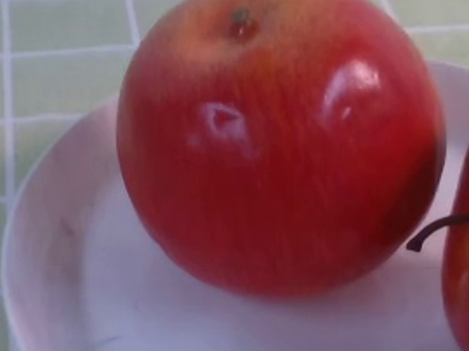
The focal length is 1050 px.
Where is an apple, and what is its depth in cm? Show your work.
Position in the image: (284, 138)
Opposite edges: (134, 206), (425, 60)
Span in the image = √((425 - 134)² + (206 - 60)²) = 326 px
Physical span ≈ 7.6 cm
Depth = focal length · physical span / span in the image = 1050 · 7.6 / 326 = 24.5 cm
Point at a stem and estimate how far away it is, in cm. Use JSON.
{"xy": [433, 226], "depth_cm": 25.0}
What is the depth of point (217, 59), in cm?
23.6
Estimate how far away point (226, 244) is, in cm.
24.0
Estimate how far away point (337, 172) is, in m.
0.228
